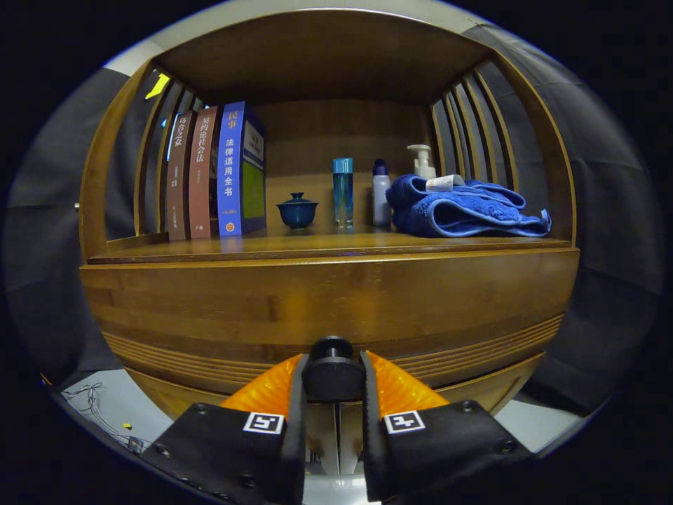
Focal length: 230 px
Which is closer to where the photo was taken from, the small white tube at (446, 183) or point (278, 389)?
point (278, 389)
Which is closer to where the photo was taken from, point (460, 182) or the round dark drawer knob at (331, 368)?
round dark drawer knob at (331, 368)
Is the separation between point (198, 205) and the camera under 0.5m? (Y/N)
Y
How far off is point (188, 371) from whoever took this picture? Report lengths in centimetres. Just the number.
14.2
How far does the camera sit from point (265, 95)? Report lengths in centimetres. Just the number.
39.0
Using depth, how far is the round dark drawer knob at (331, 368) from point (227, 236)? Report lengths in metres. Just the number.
0.271
